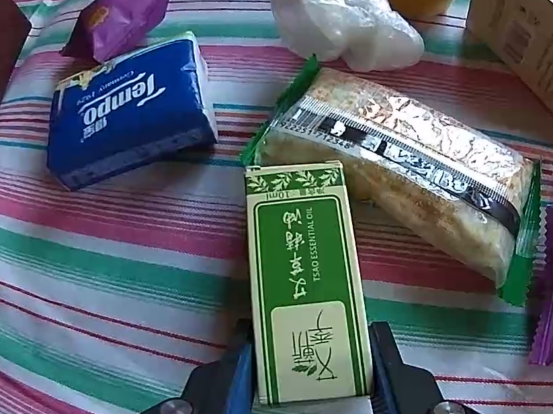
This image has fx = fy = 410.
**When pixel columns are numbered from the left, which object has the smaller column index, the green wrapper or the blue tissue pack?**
the blue tissue pack

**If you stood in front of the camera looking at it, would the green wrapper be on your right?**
no

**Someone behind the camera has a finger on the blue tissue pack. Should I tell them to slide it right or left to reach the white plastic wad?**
right

